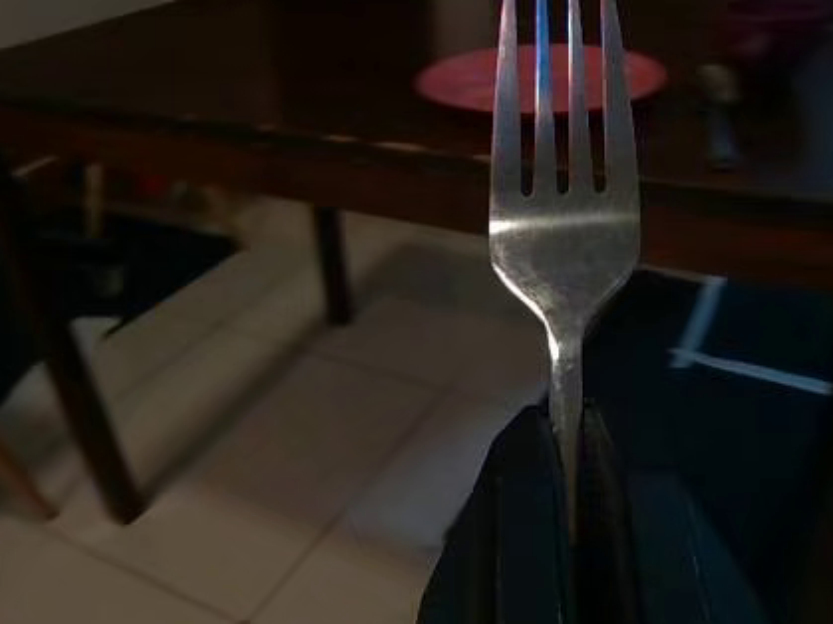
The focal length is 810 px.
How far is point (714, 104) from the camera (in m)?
0.60
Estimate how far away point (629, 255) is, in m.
0.11
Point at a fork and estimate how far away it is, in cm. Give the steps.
Location: (563, 233)
Endpoints: (492, 253), (639, 253)
Span in the image = 639 - 492 = 147 px
True span ≈ 2.1 cm
Depth = focal length × true span / span in the image = 810 × 2.1 / 147 = 11.6 cm
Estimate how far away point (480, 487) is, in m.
0.09
